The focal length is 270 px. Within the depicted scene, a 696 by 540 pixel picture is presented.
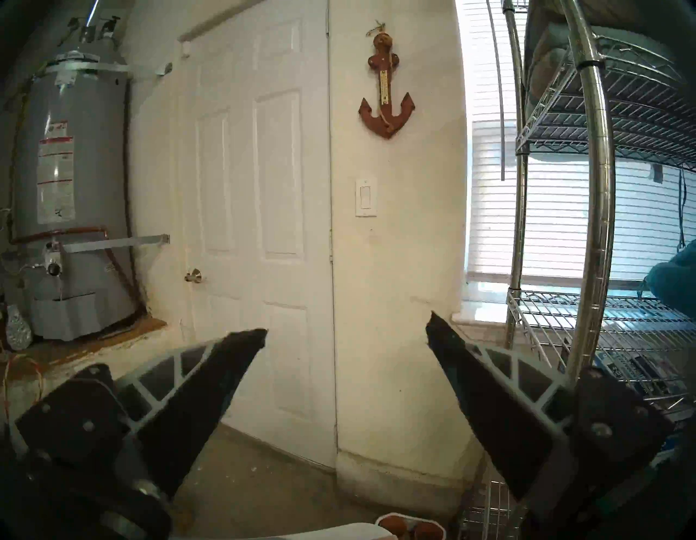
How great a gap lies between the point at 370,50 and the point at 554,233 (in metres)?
0.763

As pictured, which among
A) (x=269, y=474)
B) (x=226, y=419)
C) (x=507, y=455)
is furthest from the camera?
(x=226, y=419)

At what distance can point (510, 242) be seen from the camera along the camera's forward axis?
2.377 ft

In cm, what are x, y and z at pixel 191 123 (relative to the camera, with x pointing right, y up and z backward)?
(-71.5, 66.3, -113.3)

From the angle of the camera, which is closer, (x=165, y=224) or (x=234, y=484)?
(x=234, y=484)

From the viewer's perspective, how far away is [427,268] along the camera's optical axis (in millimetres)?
771

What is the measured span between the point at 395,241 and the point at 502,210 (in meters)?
0.315

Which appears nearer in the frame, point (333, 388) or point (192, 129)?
point (333, 388)

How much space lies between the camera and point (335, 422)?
3.464 ft

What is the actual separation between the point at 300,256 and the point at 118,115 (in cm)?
131.2

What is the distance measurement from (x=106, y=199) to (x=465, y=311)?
1.668 metres

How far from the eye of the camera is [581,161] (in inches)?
23.81

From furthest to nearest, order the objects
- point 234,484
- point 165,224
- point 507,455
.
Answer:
1. point 165,224
2. point 234,484
3. point 507,455

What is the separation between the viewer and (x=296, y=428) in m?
1.161

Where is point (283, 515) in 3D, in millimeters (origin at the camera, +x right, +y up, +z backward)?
(-243, -1008, -893)

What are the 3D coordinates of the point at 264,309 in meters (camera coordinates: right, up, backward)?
(-0.340, -0.191, -1.115)

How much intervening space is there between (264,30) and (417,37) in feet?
2.099

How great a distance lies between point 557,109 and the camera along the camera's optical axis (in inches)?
13.02

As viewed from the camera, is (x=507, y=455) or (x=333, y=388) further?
(x=333, y=388)

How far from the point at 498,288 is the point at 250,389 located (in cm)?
117.4

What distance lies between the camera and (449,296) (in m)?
0.758

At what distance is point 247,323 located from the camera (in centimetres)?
117.4

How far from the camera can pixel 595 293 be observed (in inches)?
8.55
